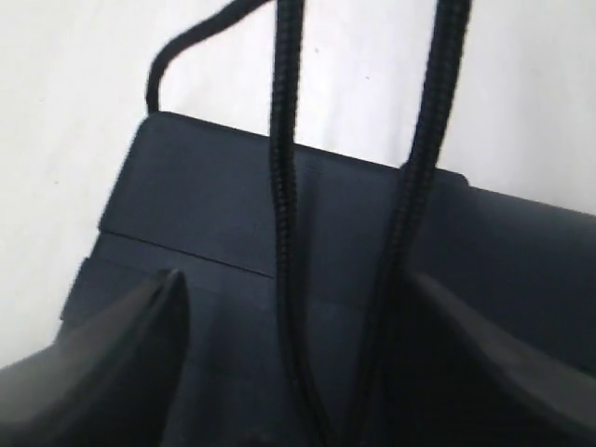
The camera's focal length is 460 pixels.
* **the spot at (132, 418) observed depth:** 84 mm
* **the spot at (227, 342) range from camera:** 172 mm
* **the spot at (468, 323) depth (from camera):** 89 mm
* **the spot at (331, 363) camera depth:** 168 mm
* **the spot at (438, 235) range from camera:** 181 mm
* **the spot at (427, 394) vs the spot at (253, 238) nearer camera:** the spot at (427, 394)
